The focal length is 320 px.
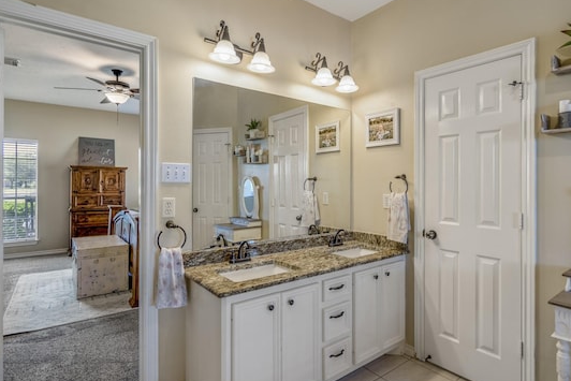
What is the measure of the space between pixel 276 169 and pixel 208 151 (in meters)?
0.58

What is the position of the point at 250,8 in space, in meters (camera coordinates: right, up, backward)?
(-0.24, 1.30, -2.27)

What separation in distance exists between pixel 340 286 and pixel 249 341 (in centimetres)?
67

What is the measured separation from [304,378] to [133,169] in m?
6.13

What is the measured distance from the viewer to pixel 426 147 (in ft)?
7.63

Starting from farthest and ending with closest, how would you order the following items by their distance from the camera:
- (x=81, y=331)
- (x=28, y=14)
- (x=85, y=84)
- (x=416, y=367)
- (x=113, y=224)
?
(x=113, y=224)
(x=85, y=84)
(x=81, y=331)
(x=416, y=367)
(x=28, y=14)

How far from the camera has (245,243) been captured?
2.19 meters

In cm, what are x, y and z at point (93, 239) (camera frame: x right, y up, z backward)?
(-246, -63, -436)

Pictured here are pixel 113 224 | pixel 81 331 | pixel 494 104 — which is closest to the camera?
pixel 494 104

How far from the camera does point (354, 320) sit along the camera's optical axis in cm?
213

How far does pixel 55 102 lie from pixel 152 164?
544 cm

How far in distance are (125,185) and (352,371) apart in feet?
18.9

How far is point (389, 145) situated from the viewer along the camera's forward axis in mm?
2590

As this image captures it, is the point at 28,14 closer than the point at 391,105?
Yes

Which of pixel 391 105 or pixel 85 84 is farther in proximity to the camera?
pixel 85 84

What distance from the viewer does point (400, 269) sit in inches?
96.7

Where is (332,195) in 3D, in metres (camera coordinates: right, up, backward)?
(0.41, -0.04, -2.81)

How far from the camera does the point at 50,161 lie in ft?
20.2

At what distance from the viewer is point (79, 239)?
170 inches

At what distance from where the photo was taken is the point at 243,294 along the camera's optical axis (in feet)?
5.38

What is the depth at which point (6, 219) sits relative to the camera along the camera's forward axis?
5.72 meters

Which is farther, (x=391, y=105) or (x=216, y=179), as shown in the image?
(x=391, y=105)

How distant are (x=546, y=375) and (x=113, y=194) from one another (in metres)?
6.64
